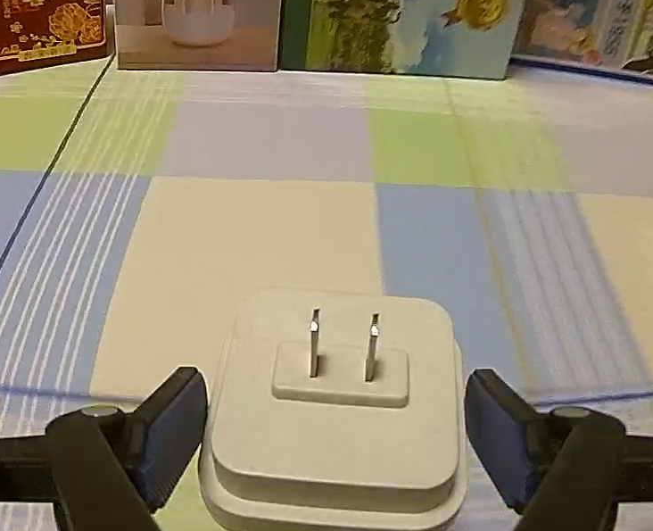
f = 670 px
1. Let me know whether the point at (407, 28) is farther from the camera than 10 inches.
Yep
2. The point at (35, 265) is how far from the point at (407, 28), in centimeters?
34.0 centimeters
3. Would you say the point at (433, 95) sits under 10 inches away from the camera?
Nope
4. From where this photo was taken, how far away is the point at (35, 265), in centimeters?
34.7 centimeters
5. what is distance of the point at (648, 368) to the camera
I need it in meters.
0.335 meters
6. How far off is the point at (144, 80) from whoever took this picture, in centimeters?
49.7 centimeters
